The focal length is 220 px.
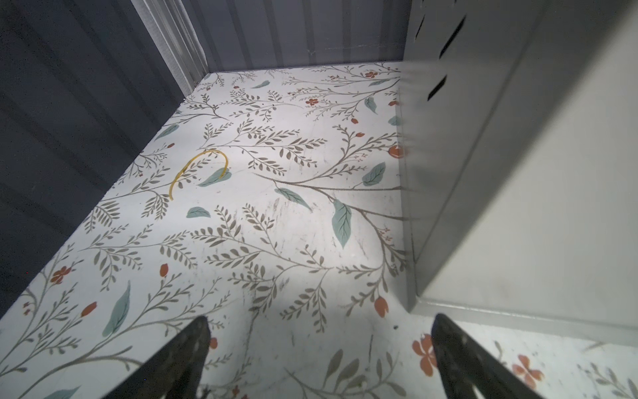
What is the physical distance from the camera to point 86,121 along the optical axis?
0.252 m

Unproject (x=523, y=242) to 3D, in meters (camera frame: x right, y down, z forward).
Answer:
(0.059, 0.012, 0.065)

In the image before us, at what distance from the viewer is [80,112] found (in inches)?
9.73

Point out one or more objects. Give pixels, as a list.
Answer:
- yellow rubber band (193, 159)

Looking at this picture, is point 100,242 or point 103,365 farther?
point 100,242

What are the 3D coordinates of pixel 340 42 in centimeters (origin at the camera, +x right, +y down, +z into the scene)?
(3.3, -22.9, 34.7)

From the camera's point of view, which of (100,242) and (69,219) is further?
(69,219)

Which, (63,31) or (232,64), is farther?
(232,64)

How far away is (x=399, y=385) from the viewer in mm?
113

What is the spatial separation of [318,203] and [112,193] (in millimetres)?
207

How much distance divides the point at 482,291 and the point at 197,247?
0.182 meters

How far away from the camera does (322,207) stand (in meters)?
0.183

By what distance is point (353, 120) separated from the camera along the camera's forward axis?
9.71 inches

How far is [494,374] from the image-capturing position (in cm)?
6.4

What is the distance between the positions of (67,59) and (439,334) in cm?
39.2

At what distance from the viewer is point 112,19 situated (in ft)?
0.907

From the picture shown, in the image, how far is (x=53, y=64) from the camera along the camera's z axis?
0.224m

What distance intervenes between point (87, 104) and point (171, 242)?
0.209 meters
